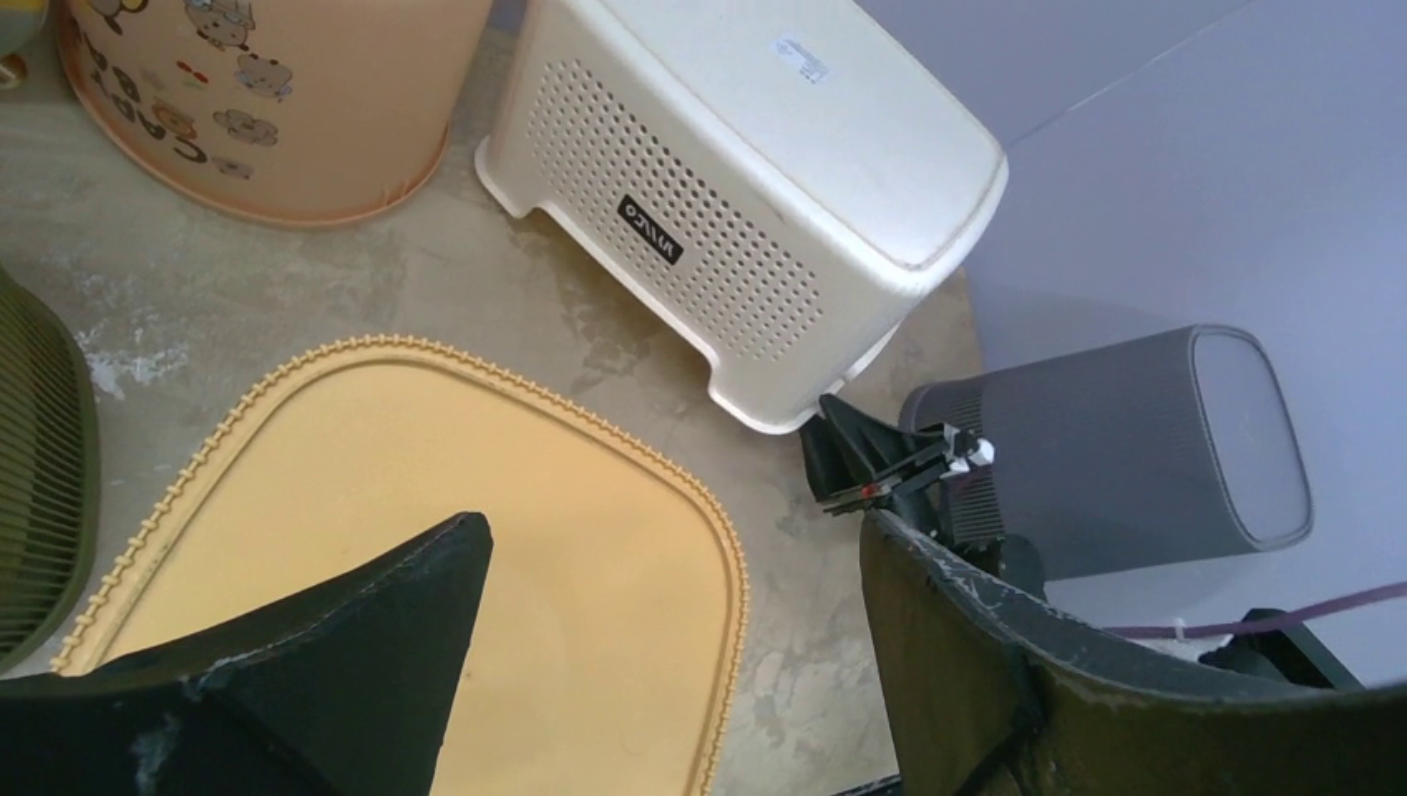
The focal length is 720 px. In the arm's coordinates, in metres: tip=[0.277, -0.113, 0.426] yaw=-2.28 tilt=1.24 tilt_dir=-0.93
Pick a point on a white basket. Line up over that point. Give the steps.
White basket: pixel (730, 136)
Where the gripper would land: (499, 571)
Error right in the picture ≈ 0.133 m
Error up in the picture ≈ 0.276 m
Picture right, in the arm's axes = (cos(yaw), sin(yaw)) = (cos(-2.28), sin(-2.28)) = (-0.651, -0.759)
Picture up, in the arm's axes = (-sin(yaw), cos(yaw)) = (0.759, -0.651)
Move = error right × picture right + error up × picture up = 0.133 × (-0.651, -0.759) + 0.276 × (0.759, -0.651) = (0.123, -0.281) m
Goal = tip + move = (0.277, -0.113) + (0.123, -0.281) = (0.400, -0.394) m
Length of the move = √(0.123² + (-0.281)²) = 0.307 m
Lined up before moving (within 0.02 m)? 0.307 ≥ 0.02, so no
